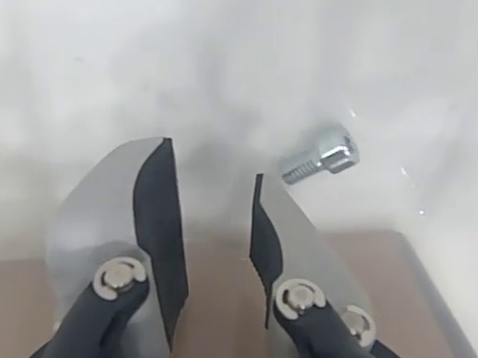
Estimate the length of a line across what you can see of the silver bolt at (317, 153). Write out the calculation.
Physical span ~ 2.2 cm
Edge pixels: (280, 165), (354, 143)
Apparent span = sqrt((354 - 280)**2 + (165 - 143)**2) = 77 px
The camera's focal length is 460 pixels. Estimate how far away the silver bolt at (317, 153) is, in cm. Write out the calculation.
Distance from the camera = focal length * physical span / apparent span = 460 * 2.2 / 77 = 13.1 cm
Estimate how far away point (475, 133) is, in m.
0.14
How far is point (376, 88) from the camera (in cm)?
12.5
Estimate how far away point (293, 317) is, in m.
0.09
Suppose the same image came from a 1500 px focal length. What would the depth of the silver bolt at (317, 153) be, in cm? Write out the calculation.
Distance from the camera = focal length * physical span / apparent span = 1500 * 2.2 / 77 = 42.9 cm
